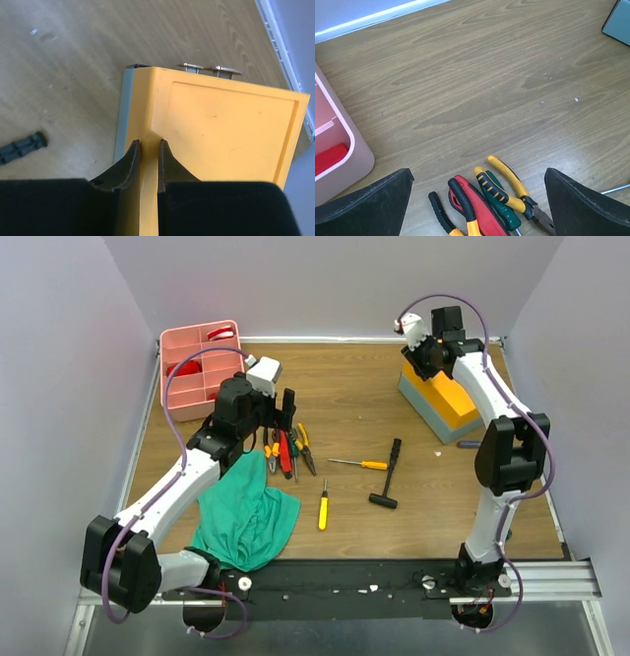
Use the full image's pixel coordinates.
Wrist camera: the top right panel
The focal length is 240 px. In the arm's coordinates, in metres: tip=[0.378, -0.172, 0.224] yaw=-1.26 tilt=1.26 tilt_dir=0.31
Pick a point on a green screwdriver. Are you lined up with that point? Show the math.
Green screwdriver: pixel (505, 209)
Going straight down, the gripper lands at: (481, 210)
Error right in the picture: about 0.033 m
Error up in the picture: about 0.000 m
Picture right, in the arm's axes = (cos(yaw), sin(yaw)) = (cos(-1.26), sin(-1.26)) = (0.306, -0.952)
Picture up, in the arm's axes = (-sin(yaw), cos(yaw)) = (0.952, 0.306)
Move = error right * picture right + error up * picture up = 0.033 * (0.306, -0.952) + 0.000 * (0.952, 0.306) = (0.010, -0.031) m
Target = tip + move = (0.378, -0.172) + (0.010, -0.031) = (0.388, -0.203) m
Distance to move = sqrt(0.010^2 + (-0.031)^2) = 0.033 m
Lined up (within 0.02 m)? 0.033 >= 0.02, so no
